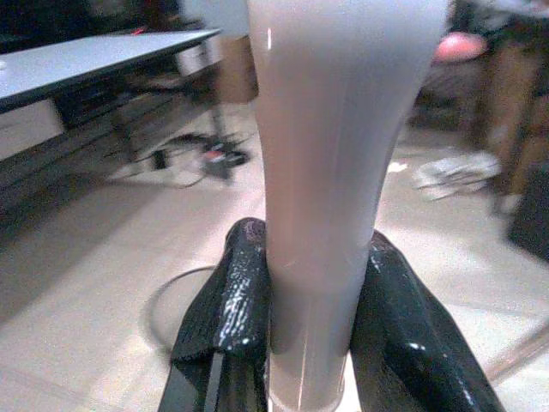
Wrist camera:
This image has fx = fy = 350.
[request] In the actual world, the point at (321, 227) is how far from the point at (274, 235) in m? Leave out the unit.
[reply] 0.011
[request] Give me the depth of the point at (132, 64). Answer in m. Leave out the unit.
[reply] 0.973
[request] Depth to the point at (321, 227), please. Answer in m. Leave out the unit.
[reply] 0.060
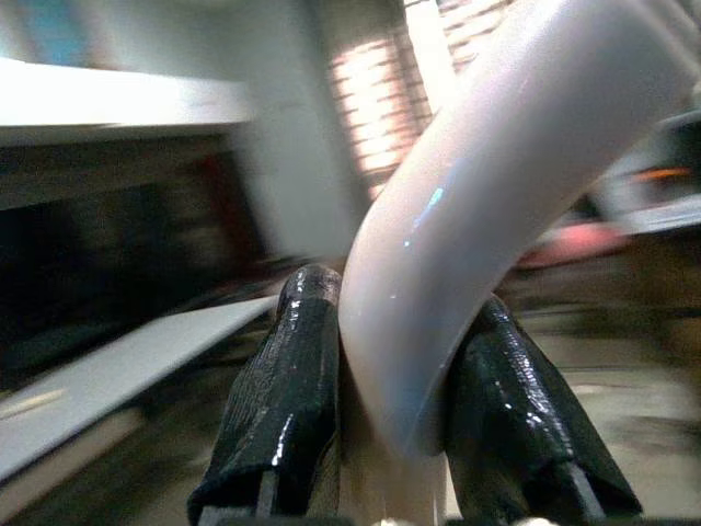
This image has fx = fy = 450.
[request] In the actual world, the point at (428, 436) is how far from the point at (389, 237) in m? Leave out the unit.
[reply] 0.033
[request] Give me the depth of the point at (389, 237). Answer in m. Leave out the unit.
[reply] 0.065
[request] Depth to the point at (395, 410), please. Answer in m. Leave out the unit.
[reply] 0.068
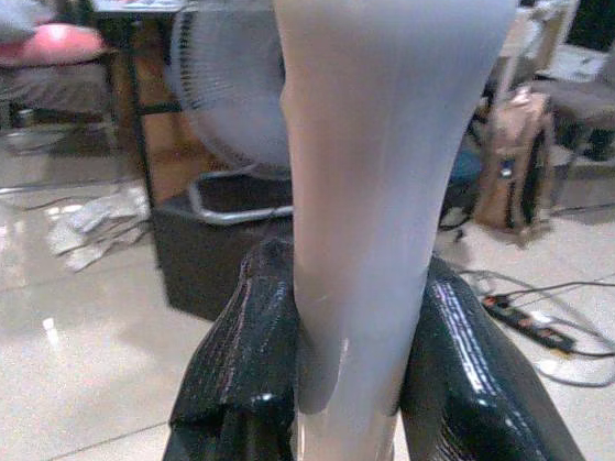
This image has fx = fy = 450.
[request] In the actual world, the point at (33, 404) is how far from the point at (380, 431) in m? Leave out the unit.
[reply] 1.015
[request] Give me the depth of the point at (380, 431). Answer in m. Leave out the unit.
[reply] 0.085
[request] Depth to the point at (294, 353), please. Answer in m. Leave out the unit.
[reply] 0.062
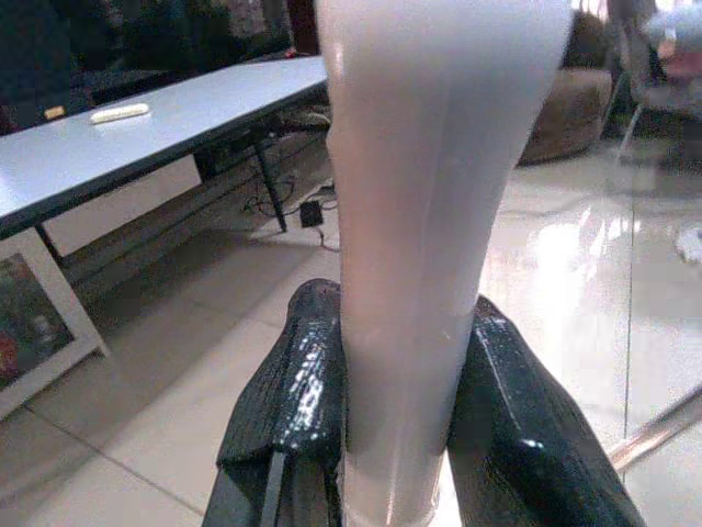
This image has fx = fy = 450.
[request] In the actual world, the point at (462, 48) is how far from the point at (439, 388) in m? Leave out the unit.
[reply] 0.049
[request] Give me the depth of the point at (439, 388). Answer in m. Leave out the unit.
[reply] 0.071
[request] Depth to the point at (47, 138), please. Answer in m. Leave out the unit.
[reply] 0.921
